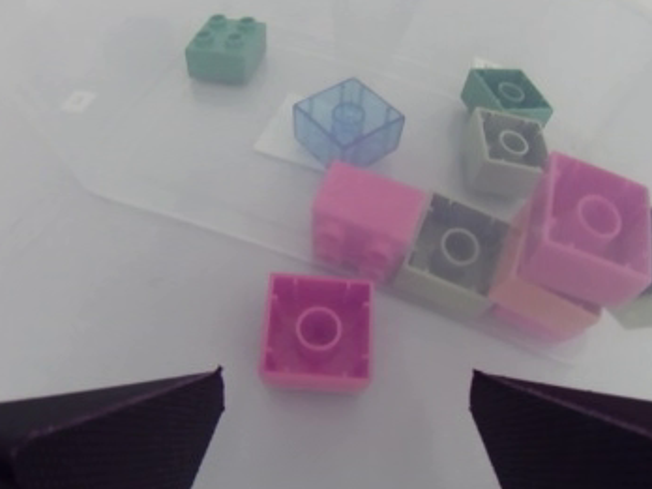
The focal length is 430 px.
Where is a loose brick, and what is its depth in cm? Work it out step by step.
Location: (317, 330)
Edge pixels: (314, 388), (322, 278)
Span in pixels = sqrt((322 - 314)^2 + (388 - 278)^2) = 110 px
Real span: about 3.3 cm
Depth = focal length * real span / span in pixels = 430 * 3.3 / 110 = 12.9 cm
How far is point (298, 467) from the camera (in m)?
0.12
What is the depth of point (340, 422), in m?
0.13
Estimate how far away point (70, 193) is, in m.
0.16
